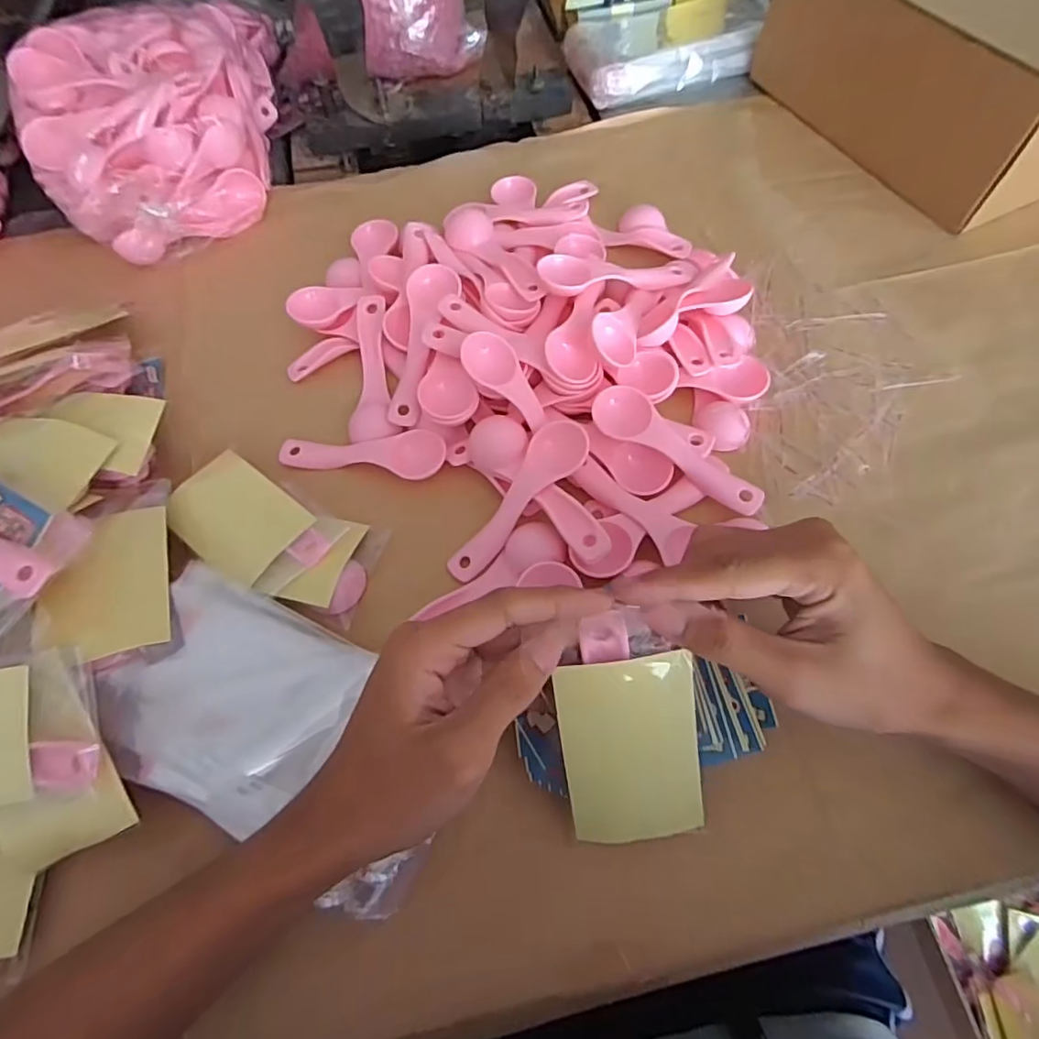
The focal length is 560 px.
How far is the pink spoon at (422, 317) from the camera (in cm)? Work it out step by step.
Opposite edges: (443, 265), (390, 421)
Physical span across the line of sight ≈ 10.8 cm
Span in pixels = √((443 − 390)² + (421 − 265)²) = 165 px
Distance = focal length × physical span ÷ span in pixels = 560 × 10.8 ÷ 165 = 36.7 cm
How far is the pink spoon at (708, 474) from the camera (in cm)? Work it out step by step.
Opposite edges: (597, 395), (762, 505)
Physical span across the line of sight ≈ 11.8 cm
Span in pixels = √((762 − 597)² + (505 − 395)²) = 198 px
Distance = focal length × physical span ÷ span in pixels = 560 × 11.8 ÷ 198 = 33.4 cm
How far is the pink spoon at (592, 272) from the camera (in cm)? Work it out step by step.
Opposite edges: (536, 270), (694, 277)
Physical span across the line of sight ≈ 10.7 cm
Span in pixels = √((694 − 536)² + (277 − 270)²) = 158 px
Distance = focal length × physical span ÷ span in pixels = 560 × 10.7 ÷ 158 = 37.9 cm
